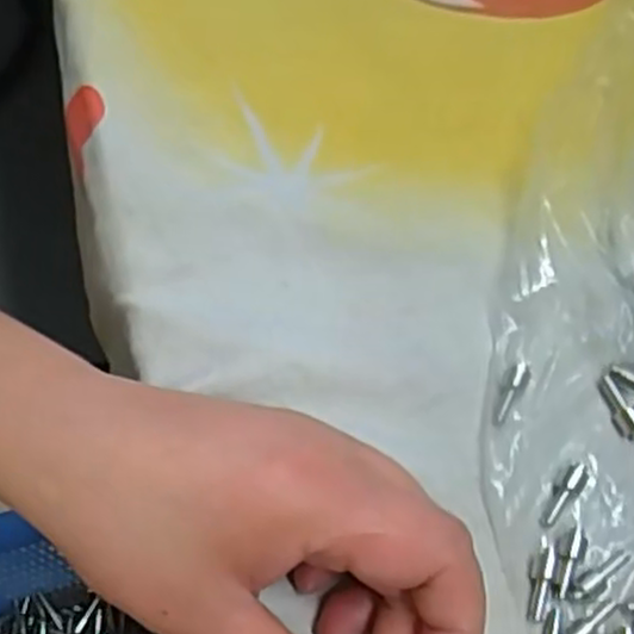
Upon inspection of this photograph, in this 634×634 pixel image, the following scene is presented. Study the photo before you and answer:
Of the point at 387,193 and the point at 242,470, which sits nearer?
the point at 242,470

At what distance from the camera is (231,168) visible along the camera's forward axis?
31.6 centimetres

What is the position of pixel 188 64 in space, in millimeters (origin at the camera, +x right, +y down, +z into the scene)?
(-50, -94, 342)

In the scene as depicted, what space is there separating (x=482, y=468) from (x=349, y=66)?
0.519ft

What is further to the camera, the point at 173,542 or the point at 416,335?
the point at 416,335

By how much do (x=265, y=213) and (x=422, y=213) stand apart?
0.06m

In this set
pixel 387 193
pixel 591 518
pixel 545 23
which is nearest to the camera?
pixel 591 518

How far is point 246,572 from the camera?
21.1 cm

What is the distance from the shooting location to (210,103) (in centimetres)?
33.2

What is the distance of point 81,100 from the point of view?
1.110ft

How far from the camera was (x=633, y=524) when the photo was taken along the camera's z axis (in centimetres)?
27.5

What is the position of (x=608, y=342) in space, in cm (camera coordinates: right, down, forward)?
(9.4, 1.0, 29.6)

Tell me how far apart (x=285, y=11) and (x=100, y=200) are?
0.11 meters

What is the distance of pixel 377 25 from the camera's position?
352mm

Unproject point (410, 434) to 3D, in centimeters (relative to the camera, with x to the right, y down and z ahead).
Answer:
(3.0, 3.8, 28.1)

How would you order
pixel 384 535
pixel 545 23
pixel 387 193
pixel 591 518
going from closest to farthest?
pixel 384 535
pixel 591 518
pixel 387 193
pixel 545 23

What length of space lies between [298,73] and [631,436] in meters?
0.17

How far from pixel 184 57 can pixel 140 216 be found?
0.07 m

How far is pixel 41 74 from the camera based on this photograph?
1285 millimetres

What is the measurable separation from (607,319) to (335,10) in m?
0.16

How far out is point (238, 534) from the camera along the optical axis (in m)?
0.20

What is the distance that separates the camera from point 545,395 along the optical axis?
0.29 m
